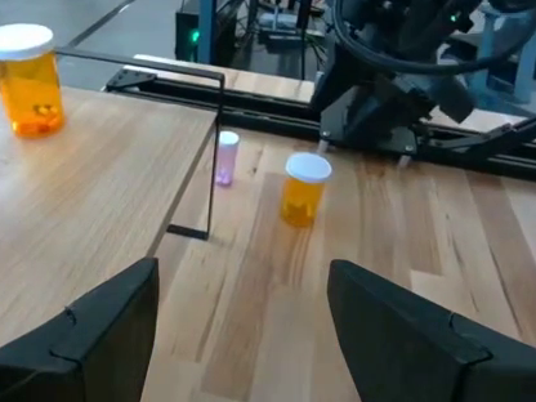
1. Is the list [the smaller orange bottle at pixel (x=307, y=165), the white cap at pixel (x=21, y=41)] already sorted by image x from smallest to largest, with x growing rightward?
No
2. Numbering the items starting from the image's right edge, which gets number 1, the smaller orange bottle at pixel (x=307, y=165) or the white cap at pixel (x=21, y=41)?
The smaller orange bottle
